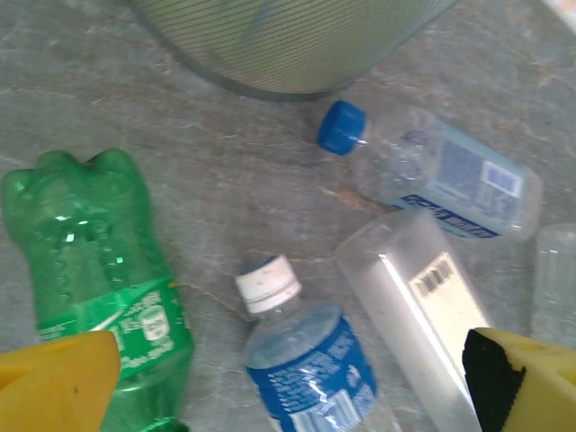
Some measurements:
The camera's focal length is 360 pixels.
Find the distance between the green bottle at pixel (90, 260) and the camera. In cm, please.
14.9 cm

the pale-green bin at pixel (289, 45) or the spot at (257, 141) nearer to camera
the pale-green bin at pixel (289, 45)

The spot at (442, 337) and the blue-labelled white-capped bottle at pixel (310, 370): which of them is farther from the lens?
the spot at (442, 337)

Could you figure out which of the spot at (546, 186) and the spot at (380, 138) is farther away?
the spot at (546, 186)

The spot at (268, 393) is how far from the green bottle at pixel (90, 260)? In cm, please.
10.5 cm

